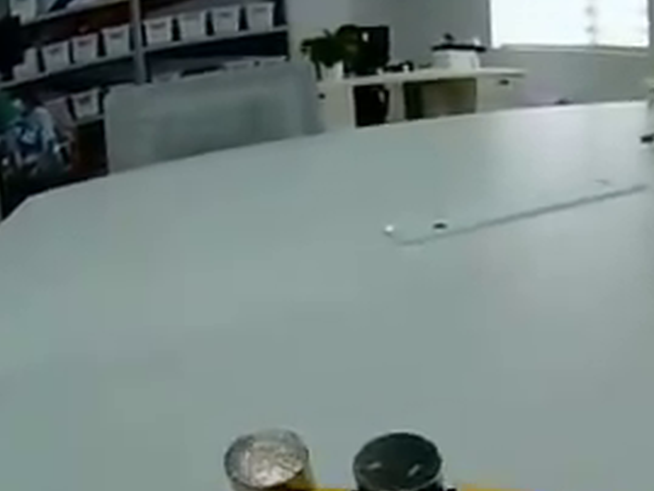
(1) what depth is the spot at 402,30 at
I need it in centimeters. No need to be exact.
Solution: 530
(2) What's the straight distance from the spot at 368,40 over to the spot at 105,455, in centimeters? No need to be exact.
Solution: 368
(3) Give me the direct distance from the spot at 358,108 to the spot at 329,263. I need it in centimeters. No need to be exact.
Solution: 347
(4) ok so the spot at 241,10 and the spot at 105,455, which one is further away from the camera in this shot
Solution: spot at 241,10
(5) What's the depth of the spot at 329,263 in this frame, in centimeters? No need to be exact.
Solution: 38
(6) distance camera the spot at 258,275
I need it in centimeters. No need to be exact.
Solution: 37
